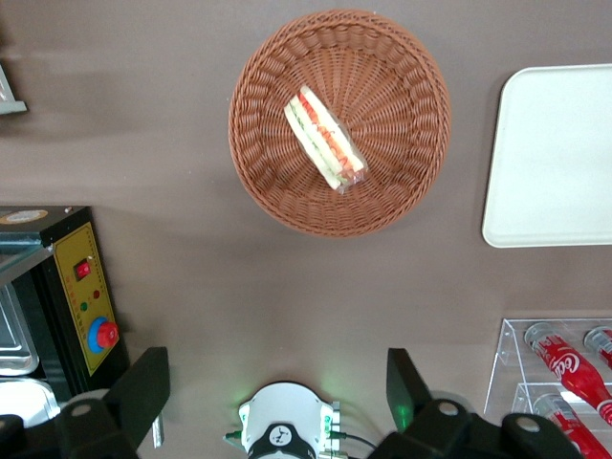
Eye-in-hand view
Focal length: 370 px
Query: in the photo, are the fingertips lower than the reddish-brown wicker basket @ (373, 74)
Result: yes
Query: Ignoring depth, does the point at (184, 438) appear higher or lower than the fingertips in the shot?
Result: lower
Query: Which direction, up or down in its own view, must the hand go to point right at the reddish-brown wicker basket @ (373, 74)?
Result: up
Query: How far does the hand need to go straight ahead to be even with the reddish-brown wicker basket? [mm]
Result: 373 millimetres
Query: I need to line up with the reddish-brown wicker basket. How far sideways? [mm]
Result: right by 101 millimetres
